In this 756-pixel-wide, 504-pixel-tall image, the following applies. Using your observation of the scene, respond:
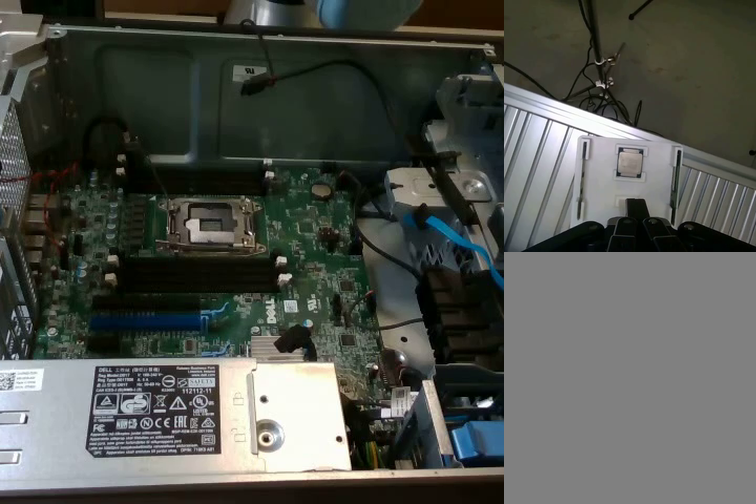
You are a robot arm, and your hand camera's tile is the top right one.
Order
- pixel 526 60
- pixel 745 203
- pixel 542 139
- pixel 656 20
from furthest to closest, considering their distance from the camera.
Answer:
pixel 656 20 > pixel 526 60 > pixel 745 203 > pixel 542 139

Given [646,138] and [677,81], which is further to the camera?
[677,81]

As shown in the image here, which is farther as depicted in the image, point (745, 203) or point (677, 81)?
point (677, 81)

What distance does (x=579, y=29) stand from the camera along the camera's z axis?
1241 millimetres

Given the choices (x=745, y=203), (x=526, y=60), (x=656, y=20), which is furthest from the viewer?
(x=656, y=20)

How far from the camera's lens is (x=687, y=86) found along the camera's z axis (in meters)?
1.31

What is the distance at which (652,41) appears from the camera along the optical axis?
4.251ft

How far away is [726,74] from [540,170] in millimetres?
1324

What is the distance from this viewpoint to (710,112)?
1.32 metres

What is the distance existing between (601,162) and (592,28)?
24.1 cm

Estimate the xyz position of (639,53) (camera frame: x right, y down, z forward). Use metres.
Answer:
(0.056, -0.445, 1.280)

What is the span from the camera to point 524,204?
0.37 metres

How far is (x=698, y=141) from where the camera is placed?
51.14 inches

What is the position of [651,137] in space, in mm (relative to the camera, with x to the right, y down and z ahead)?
(41, 23, 395)

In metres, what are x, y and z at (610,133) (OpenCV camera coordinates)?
(-0.036, 0.013, 0.388)

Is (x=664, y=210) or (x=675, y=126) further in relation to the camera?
(x=675, y=126)

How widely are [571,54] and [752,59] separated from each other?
45.80 inches

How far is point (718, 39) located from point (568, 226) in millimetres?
1411

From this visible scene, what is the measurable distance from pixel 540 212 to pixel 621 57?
1069mm

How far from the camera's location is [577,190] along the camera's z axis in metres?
0.37

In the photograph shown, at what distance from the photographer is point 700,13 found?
1349 millimetres

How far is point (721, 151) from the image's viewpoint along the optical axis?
4.325 feet

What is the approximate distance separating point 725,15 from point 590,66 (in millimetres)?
951
